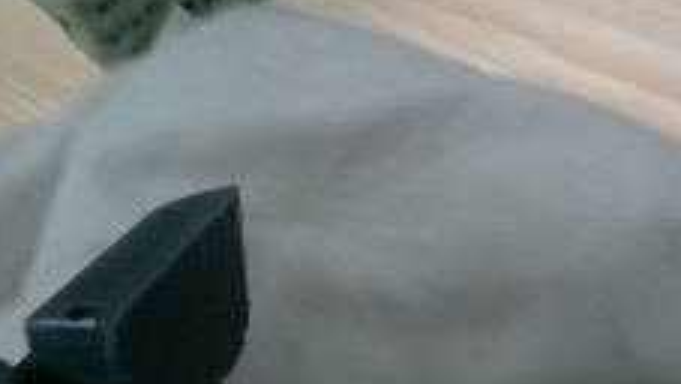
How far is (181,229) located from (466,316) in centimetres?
5.6

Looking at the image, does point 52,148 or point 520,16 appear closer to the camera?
point 52,148

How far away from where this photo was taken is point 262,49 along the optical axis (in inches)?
6.11

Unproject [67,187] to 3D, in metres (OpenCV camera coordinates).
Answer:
(-0.052, -0.001, 0.134)

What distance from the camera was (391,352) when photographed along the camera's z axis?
11.7 centimetres

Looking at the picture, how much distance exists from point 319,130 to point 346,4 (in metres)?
0.086

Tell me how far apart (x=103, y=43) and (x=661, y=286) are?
0.522 ft

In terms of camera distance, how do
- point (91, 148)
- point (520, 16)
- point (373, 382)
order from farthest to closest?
point (520, 16), point (91, 148), point (373, 382)

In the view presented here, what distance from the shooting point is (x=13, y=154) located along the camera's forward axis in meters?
0.142

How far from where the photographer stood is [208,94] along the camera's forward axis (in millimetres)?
143

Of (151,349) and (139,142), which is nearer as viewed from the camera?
(151,349)

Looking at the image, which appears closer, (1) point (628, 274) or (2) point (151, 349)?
(2) point (151, 349)

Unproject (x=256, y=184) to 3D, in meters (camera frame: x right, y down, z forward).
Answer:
(-0.017, -0.001, 0.137)

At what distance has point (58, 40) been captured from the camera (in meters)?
0.224

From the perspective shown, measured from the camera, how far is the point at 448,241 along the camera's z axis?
12.7cm

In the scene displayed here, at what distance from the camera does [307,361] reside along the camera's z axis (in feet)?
0.385

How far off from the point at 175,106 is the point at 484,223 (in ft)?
0.223

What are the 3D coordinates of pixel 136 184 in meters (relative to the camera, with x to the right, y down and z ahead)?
(-0.039, -0.001, 0.134)

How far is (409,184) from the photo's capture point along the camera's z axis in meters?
0.138

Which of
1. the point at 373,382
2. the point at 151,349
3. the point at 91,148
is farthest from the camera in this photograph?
the point at 91,148

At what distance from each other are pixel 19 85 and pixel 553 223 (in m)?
0.170

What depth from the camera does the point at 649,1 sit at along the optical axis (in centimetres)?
19.0

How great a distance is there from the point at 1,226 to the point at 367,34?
9.1cm
